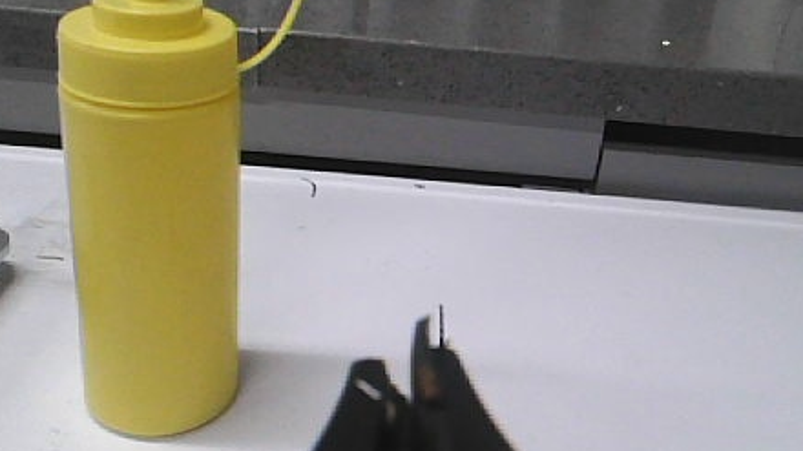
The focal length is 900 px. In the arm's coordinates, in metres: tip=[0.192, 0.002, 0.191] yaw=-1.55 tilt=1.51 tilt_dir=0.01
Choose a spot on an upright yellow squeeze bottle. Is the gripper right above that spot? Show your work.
Upright yellow squeeze bottle: pixel (159, 236)
Where the gripper would land: below the picture
Error right in the picture ≈ -0.084 m
Error up in the picture ≈ 0.194 m
Picture right, in the arm's axes = (cos(yaw), sin(yaw)) = (cos(-1.55), sin(-1.55)) = (0.021, -1.000)
Picture up, in the arm's axes = (-sin(yaw), cos(yaw)) = (1.000, 0.021)
Move = error right × picture right + error up × picture up = -0.084 × (0.021, -1.000) + 0.194 × (1.000, 0.021) = (0.192, 0.088) m
New position = tip + move = (0.192, 0.002) + (0.192, 0.088) = (0.384, 0.090) m
Length of the move = √(0.192² + 0.088²) = 0.211 m
Lined up (within 0.02 m)? 0.211 ≥ 0.02, so no
